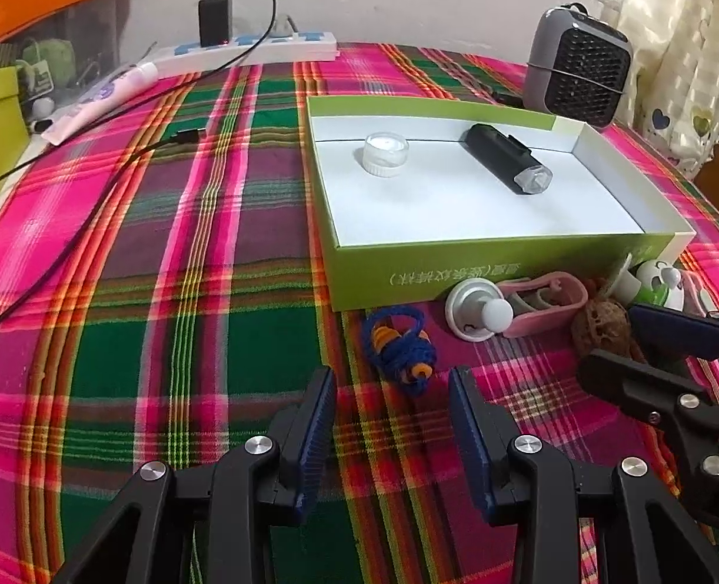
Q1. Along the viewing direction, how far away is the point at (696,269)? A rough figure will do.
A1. The depth is 19 cm.

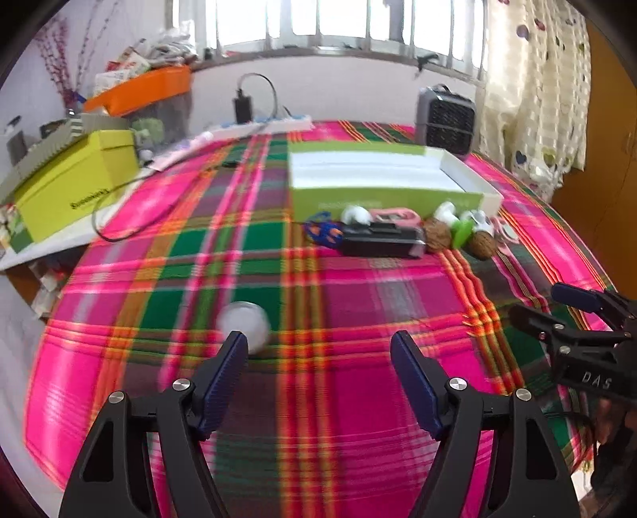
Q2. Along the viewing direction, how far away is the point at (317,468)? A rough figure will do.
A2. The depth is 9 cm.

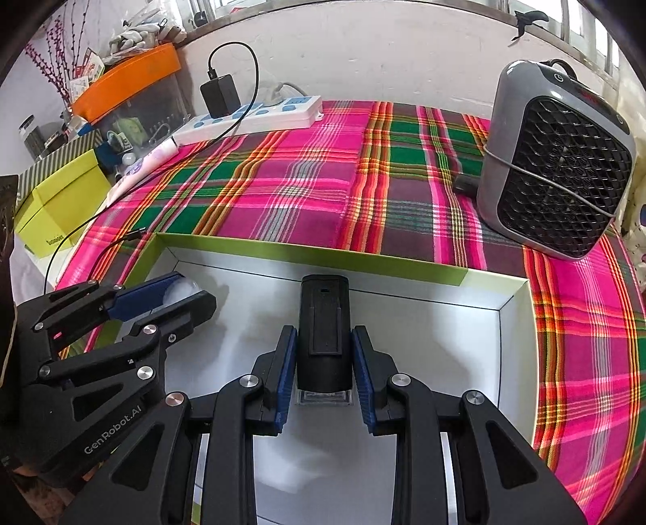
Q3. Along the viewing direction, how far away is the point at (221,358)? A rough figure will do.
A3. The depth is 13 cm.

